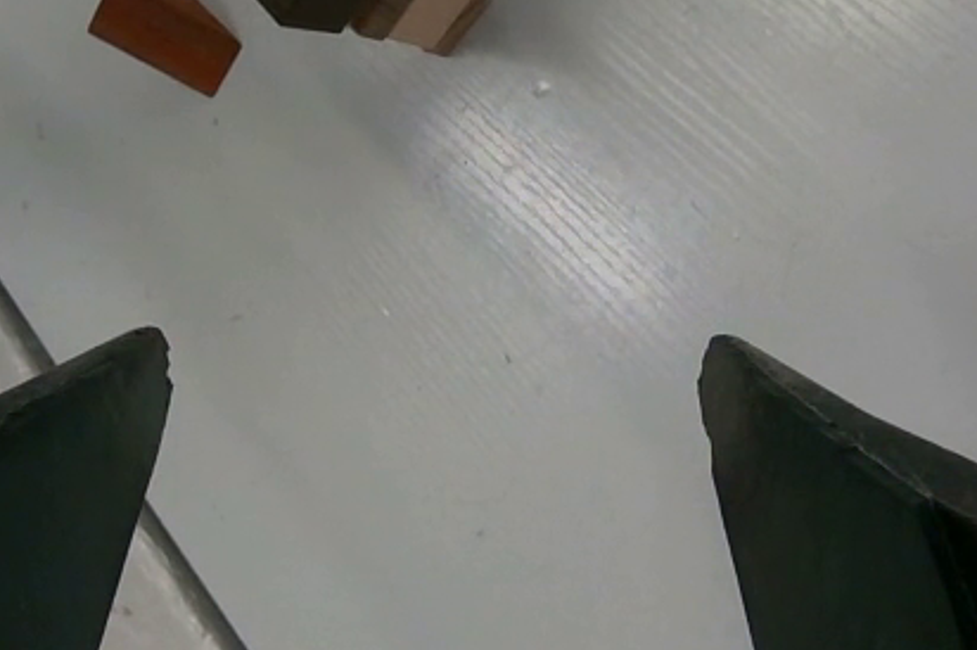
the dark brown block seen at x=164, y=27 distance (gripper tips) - 296 millimeters
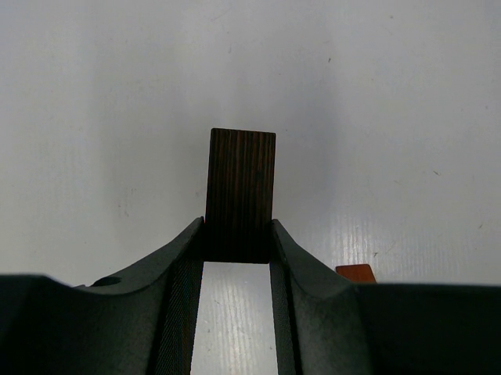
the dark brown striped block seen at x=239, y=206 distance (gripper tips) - 16 millimeters
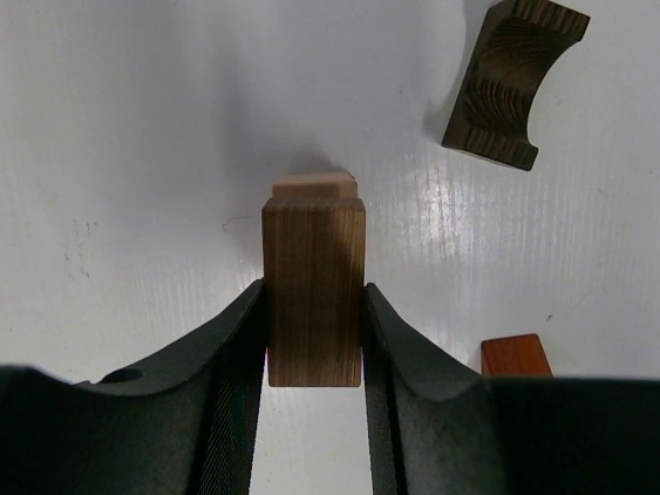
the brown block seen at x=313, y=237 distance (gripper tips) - 25 millimeters
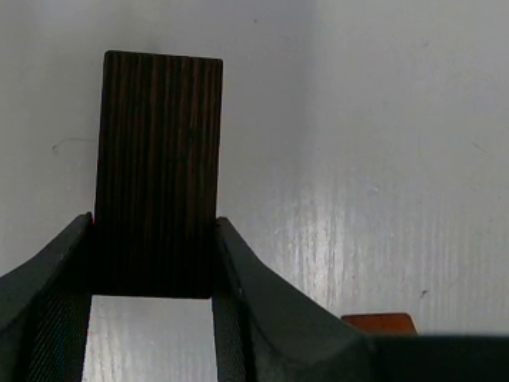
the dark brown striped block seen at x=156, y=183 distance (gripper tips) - 18 millimeters
